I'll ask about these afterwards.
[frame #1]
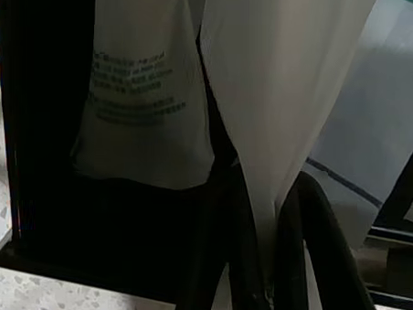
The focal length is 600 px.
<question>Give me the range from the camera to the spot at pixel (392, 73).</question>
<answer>139 millimeters</answer>
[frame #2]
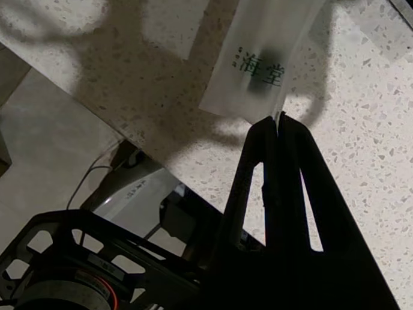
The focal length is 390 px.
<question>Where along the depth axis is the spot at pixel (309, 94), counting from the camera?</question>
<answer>230 millimeters</answer>
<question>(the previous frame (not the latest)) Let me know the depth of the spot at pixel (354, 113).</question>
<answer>146 millimeters</answer>
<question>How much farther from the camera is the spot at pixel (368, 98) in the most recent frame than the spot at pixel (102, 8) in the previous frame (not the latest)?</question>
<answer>81 millimeters</answer>
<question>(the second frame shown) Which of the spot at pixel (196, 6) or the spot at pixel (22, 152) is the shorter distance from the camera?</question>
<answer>The spot at pixel (196, 6)</answer>
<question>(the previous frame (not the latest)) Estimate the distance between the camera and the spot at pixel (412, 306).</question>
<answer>148 millimeters</answer>
